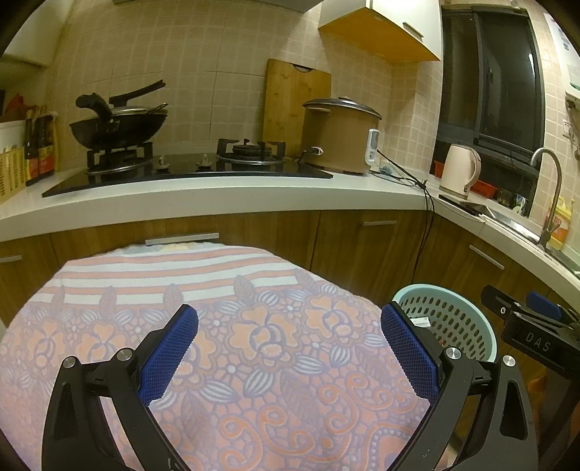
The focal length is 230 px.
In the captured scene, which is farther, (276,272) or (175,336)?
(276,272)

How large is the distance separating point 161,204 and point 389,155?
1227 millimetres

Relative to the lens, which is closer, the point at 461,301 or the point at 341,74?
the point at 461,301

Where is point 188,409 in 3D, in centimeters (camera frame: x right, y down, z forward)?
(-9.2, 15.7, 14.8)

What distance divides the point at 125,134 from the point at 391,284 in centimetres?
98.5

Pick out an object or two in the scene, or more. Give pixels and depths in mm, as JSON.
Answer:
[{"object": "cloth", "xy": [223, 331], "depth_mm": 242}, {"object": "wok", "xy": [119, 124], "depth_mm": 378}, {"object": "counter", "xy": [216, 197], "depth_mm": 383}, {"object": "basket", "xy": [458, 320], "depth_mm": 426}]

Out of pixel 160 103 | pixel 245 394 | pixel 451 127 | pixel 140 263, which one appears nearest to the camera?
pixel 245 394

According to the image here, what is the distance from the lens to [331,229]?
0.549m

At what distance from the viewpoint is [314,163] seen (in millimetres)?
701

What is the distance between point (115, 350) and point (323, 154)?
0.696 metres

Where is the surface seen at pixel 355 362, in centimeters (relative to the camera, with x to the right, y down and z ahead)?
(7.5, 14.5, 22.5)

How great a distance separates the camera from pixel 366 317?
29.6cm

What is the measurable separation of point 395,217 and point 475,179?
552mm

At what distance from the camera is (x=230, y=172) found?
463 mm

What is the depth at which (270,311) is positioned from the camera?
280mm

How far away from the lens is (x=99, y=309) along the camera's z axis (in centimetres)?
21.3

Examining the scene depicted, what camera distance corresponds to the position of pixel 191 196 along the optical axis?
36.2cm

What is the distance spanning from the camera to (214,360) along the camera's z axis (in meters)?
0.205
